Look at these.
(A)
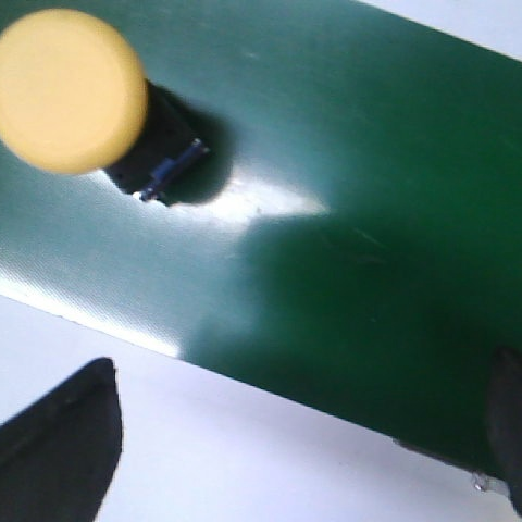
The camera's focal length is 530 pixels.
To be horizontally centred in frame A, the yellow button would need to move right.
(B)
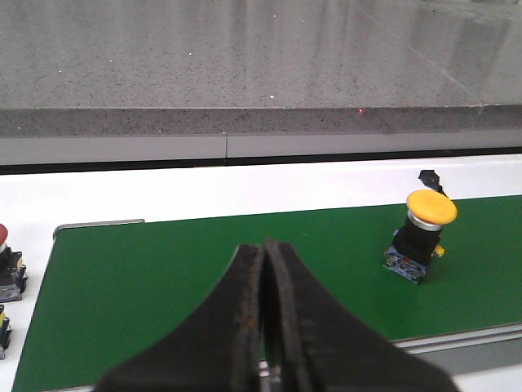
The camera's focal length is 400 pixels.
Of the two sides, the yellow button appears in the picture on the right.
